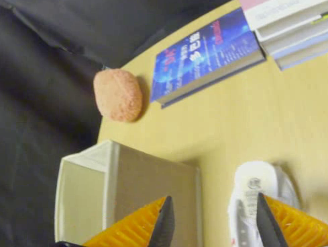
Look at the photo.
Report the depth value at the wooden table seen at (317, 91). Reply in plain English.
Along the camera's viewing axis, the wooden table seen at (317, 91) is 245 millimeters out.

whats closer to the camera point (78, 219) or the storage box seen at (135, 199)
Reply in plain English.
Between the storage box seen at (135, 199) and point (78, 219), the nearer to the camera turns out to be the storage box seen at (135, 199).

What's the distance from my viewpoint to point (170, 107)? Reply in plain English.
Seen from the camera, point (170, 107) lies at a depth of 484 millimeters.

How much farther from the camera is point (119, 0) than point (258, 3)? Reply in plain English.
Point (119, 0) is more remote from the camera than point (258, 3) by 323 millimeters.

